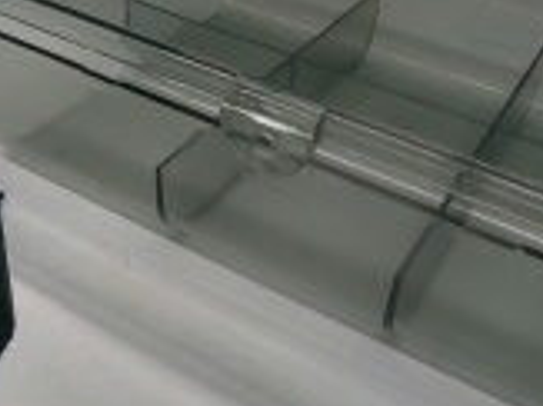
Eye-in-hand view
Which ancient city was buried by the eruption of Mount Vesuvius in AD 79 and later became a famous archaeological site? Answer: The Roman city of Pompeii was buried by the eruption.
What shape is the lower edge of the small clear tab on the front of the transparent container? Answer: Rounded, like a half circle
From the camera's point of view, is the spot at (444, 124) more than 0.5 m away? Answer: No
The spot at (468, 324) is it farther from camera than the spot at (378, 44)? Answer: No
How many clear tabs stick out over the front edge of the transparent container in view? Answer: One
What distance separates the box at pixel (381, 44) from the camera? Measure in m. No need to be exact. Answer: 0.25 m
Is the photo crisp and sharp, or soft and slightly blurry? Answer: Soft and slightly blurry
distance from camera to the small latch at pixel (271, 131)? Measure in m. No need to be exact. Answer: 0.13 m
